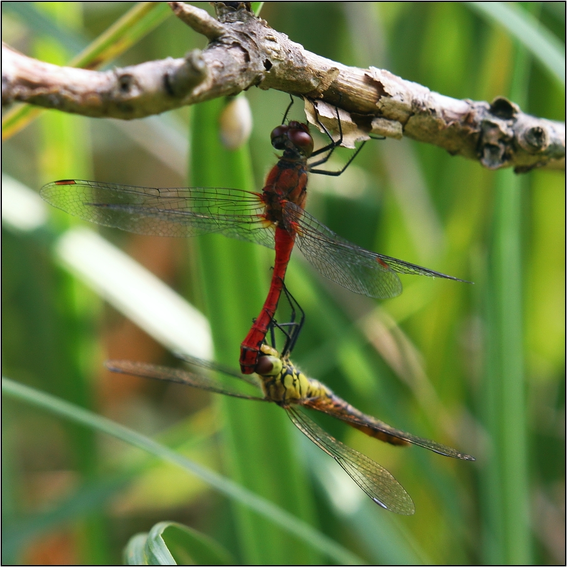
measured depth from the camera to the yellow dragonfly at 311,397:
12 cm
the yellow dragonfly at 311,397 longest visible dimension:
5 cm
